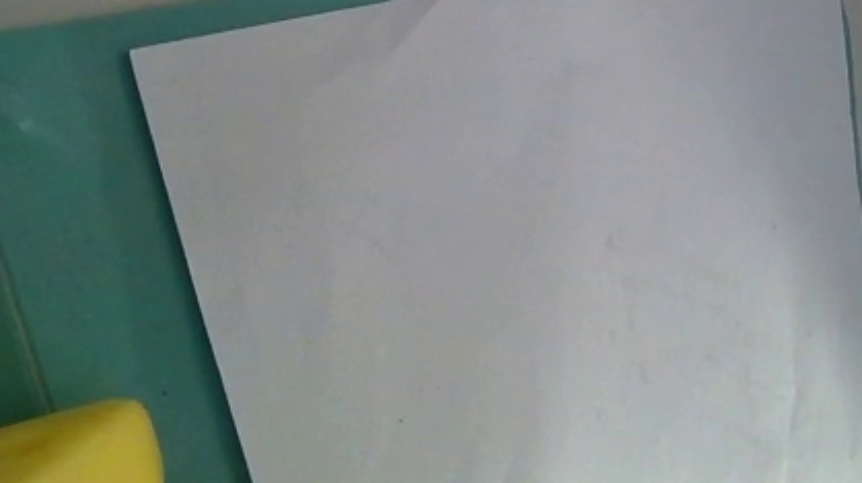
what in-plane offset gets the end effector aligned with the folder at (58, 181) in the wrist cam view -> 54 mm to the left, 27 mm up.
State the distance between the gripper fingertips and the white sheet at (531, 305). -> About 56 mm.
Let me know the depth of the folder at (58, 181). -> About 93 mm.
